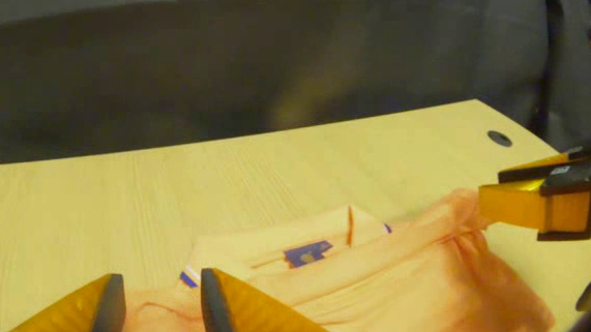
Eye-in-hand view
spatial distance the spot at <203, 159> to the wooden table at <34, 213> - 19.3 centimeters.
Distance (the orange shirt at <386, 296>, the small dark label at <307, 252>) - 7.8 centimeters.
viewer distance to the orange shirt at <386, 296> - 22.6 centimeters.
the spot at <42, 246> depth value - 21.0 centimeters.
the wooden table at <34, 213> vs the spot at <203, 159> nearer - The wooden table at <34, 213>.
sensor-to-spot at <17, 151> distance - 31.2 centimeters.
